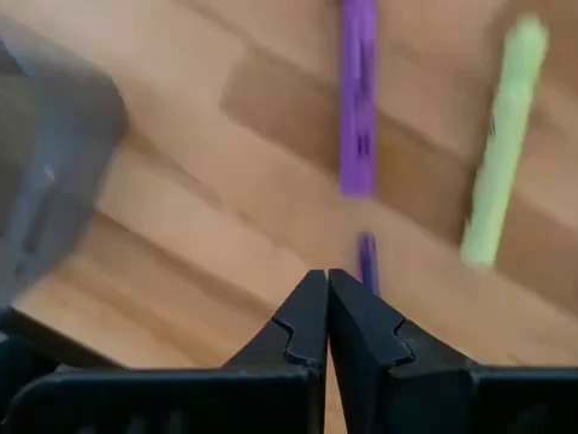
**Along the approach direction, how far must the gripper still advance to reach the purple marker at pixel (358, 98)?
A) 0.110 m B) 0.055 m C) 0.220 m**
A)

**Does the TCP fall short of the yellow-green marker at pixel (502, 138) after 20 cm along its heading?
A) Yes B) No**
B)

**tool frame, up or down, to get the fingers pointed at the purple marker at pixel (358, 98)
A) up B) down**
A)

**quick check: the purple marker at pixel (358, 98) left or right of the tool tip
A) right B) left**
A)

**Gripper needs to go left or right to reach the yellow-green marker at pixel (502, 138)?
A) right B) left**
A)

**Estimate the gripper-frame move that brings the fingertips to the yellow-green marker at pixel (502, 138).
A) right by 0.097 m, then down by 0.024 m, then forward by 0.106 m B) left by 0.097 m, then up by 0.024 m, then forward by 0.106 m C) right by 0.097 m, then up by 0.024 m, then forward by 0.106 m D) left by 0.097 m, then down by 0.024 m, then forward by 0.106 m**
C)

